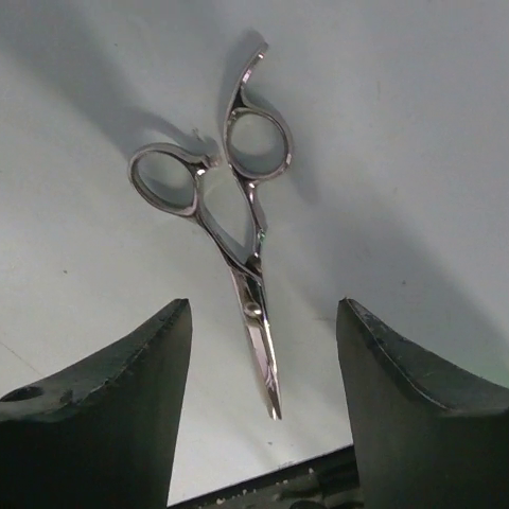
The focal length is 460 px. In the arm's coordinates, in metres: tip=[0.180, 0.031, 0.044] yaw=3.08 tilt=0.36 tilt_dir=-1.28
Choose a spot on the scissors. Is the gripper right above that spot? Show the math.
Scissors: at (244, 265)
Spot straight below the gripper: (276, 254)
Gap right in the picture ≈ -0.013 m
Gap up in the picture ≈ -0.006 m
Picture right, in the arm's axes = (cos(yaw), sin(yaw)) = (cos(3.08), sin(3.08)) = (-0.998, 0.062)
Picture up, in the arm's axes = (-sin(yaw), cos(yaw)) = (-0.062, -0.998)
Move = gap right × picture right + gap up × picture up = -0.013 × (-0.998, 0.062) + (-0.006) × (-0.062, -0.998) = (0.013, 0.005) m
Target = tip + move = (0.180, 0.031) + (0.013, 0.005) = (0.193, 0.036) m
Distance to move = √(0.013² + 0.005²) = 0.014 m
Lined up (within 0.02 m)? 0.014 < 0.02, so yes
